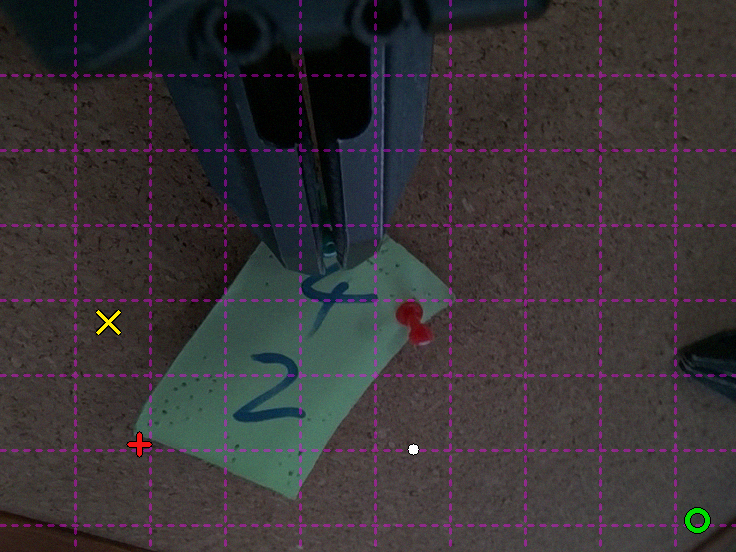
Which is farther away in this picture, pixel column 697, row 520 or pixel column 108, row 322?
pixel column 697, row 520
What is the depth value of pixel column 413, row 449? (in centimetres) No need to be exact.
16
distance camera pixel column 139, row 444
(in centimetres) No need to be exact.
14
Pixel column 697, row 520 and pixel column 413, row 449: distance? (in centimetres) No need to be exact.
16
